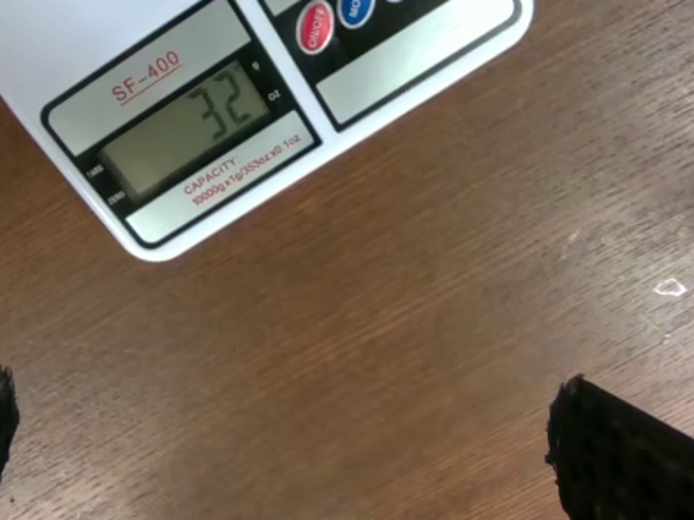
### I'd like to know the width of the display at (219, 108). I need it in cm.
Probably around 1.8 cm.

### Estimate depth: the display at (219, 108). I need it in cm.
Roughly 17.6 cm.

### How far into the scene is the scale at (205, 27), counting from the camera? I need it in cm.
Approximately 16.8 cm.

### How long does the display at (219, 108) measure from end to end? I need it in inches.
Roughly 2.0 in at its longest.

